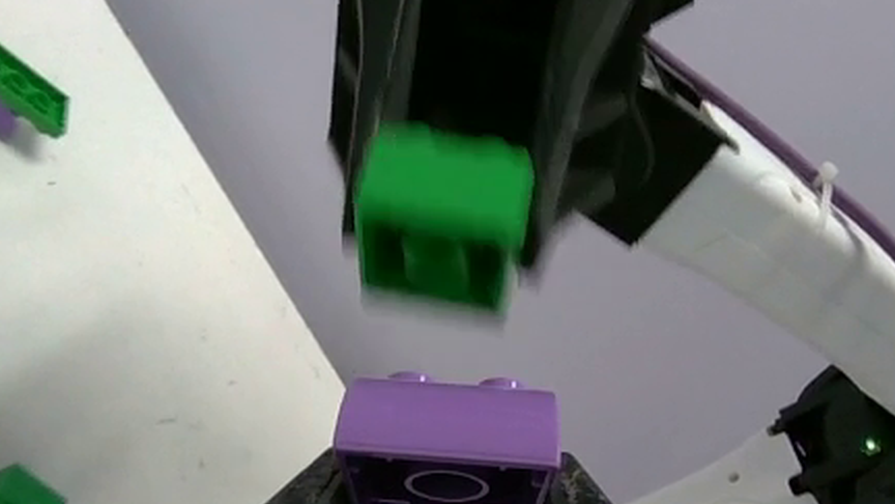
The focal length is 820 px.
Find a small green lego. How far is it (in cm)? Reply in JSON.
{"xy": [442, 204], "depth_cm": 15.1}
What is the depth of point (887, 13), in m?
0.619
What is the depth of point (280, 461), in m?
0.608
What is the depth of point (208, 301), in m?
0.603
